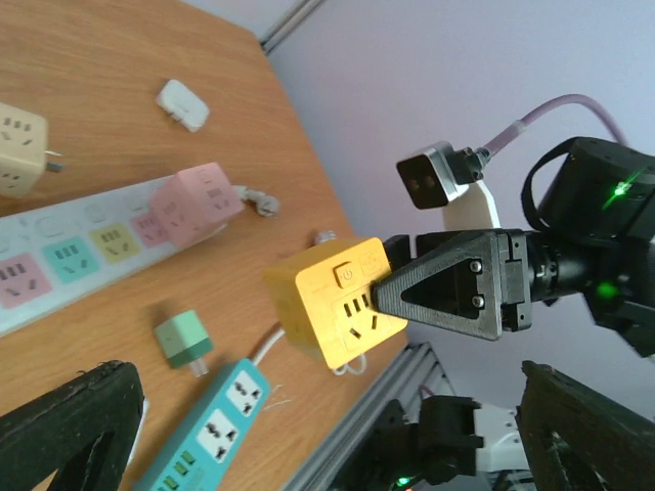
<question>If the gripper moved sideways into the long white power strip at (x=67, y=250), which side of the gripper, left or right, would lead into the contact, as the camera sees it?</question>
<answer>left</answer>
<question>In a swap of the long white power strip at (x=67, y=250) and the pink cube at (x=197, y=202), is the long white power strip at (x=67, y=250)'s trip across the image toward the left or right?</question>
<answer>right</answer>
